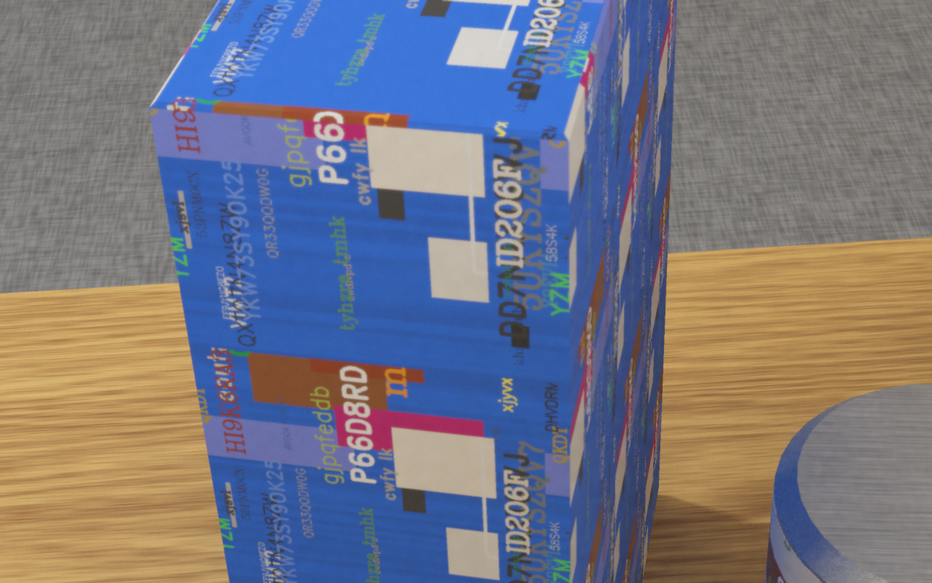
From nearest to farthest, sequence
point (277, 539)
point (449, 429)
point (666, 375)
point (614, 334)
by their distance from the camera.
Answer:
point (449, 429) < point (277, 539) < point (614, 334) < point (666, 375)

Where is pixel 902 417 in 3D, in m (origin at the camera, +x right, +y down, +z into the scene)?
(0.084, 0.024, 0.348)

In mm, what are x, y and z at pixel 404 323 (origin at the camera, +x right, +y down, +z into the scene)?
(-10, 5, 284)

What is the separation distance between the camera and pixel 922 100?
6.746 feet

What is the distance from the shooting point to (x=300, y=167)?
0.886 ft

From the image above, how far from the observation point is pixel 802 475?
0.337m

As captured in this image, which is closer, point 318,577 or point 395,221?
point 395,221

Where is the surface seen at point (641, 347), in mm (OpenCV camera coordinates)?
(40, 13, 408)

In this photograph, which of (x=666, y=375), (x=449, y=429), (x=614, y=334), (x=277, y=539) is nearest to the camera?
(x=449, y=429)

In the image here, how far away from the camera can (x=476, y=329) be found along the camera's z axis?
0.282 meters

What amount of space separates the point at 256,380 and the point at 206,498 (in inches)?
8.86

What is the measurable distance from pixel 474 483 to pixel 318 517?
0.031 m

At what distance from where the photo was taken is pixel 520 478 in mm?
300

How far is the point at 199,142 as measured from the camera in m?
0.271

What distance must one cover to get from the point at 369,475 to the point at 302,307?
0.036 metres

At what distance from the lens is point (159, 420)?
0.543 metres

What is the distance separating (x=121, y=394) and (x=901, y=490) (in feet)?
0.947

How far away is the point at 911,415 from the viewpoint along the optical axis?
349 mm

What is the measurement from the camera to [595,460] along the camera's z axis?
33.5 cm

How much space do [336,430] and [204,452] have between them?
23.7cm

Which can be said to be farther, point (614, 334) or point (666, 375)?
point (666, 375)

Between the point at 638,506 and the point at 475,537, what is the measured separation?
141mm

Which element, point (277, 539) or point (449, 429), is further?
point (277, 539)
